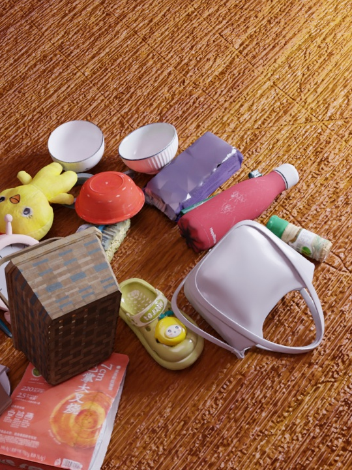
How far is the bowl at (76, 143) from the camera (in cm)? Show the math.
Edges: (47, 146), (105, 146)
Real size: about 11.7 cm
Apparent size = 105 - 47 = 58 px
Focal length: about 600 px
Depth = focal length * real size / apparent size = 600 * 11.7 / 58 = 121.0 cm
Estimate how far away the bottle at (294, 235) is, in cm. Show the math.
Edges: (266, 223), (328, 254)
Real size: about 11.9 cm
Apparent size = sqrt((328 - 266)^2 + (254 - 223)^2) = 69 px
Depth = focal length * real size / apparent size = 600 * 11.9 / 69 = 103.5 cm
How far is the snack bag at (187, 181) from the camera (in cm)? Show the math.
Edges: (156, 207), (231, 145)
Real size: about 18.4 cm
Apparent size = sqrt((231 - 156)^2 + (207 - 145)^2) = 97 px
Depth = focal length * real size / apparent size = 600 * 18.4 / 97 = 113.8 cm
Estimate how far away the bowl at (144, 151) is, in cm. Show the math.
Edges: (118, 148), (177, 148)
Real size: about 11.6 cm
Apparent size = 177 - 118 = 59 px
Depth = focal length * real size / apparent size = 600 * 11.6 / 59 = 118.0 cm
